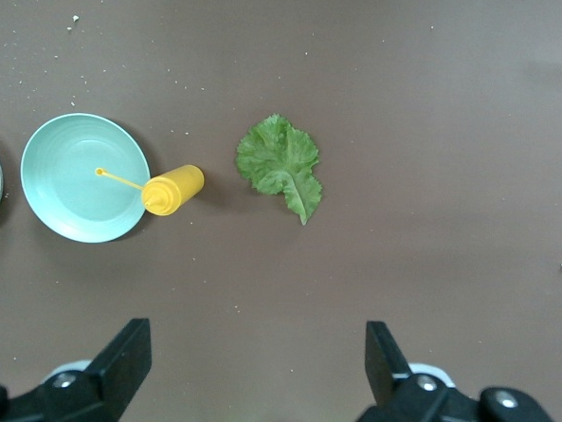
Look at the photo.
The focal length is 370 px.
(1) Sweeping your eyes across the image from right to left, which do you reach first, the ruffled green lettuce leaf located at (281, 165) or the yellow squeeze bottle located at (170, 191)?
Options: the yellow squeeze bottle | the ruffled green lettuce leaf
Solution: the ruffled green lettuce leaf
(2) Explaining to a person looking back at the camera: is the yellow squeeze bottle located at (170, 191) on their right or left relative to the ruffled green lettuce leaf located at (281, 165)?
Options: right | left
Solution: right
